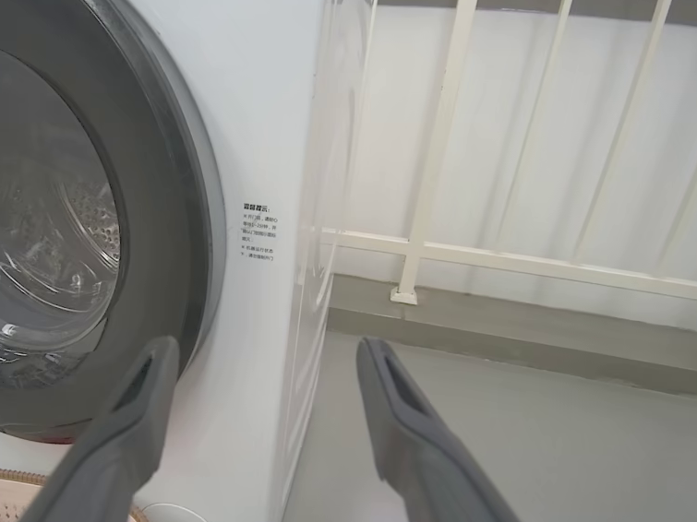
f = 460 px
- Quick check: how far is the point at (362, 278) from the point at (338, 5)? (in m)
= 1.12
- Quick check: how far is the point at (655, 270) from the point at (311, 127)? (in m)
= 1.25
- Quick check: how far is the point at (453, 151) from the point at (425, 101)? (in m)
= 0.16
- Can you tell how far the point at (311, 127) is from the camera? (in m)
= 0.36
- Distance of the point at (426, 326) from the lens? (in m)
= 1.26
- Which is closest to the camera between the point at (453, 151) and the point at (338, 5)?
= point at (338, 5)
